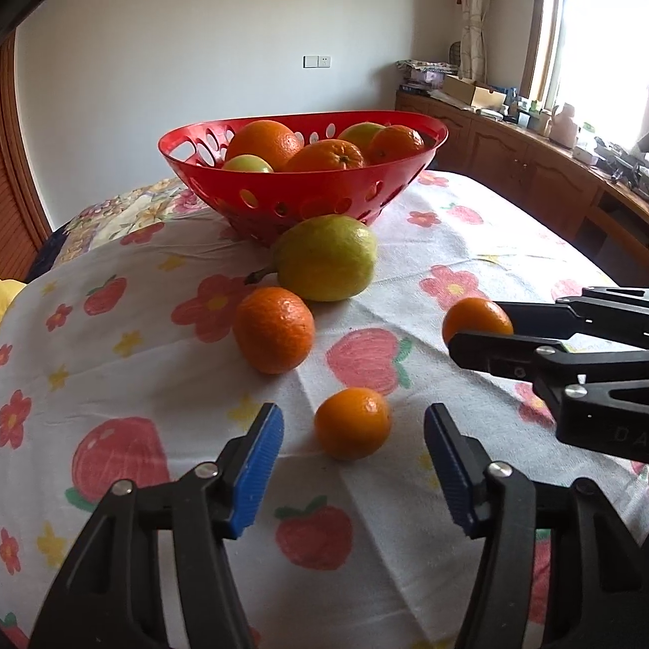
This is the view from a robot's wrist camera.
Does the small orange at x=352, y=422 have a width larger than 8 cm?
nope
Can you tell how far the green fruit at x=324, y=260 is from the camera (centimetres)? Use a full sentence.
The green fruit at x=324, y=260 has a depth from the camera of 17.1 cm.
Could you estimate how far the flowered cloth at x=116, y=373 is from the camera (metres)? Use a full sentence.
From the viewpoint of this photo, the flowered cloth at x=116, y=373 is 0.156 m away.
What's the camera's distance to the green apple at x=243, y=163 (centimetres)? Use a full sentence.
From the lens, the green apple at x=243, y=163 is about 19.2 cm away.
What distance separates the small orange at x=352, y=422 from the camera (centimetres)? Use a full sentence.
Seen from the camera, the small orange at x=352, y=422 lies at a depth of 12.4 cm.
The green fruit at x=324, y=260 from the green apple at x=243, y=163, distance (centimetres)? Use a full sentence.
The real-world distance between the green fruit at x=324, y=260 and the green apple at x=243, y=163 is approximately 10.9 cm.
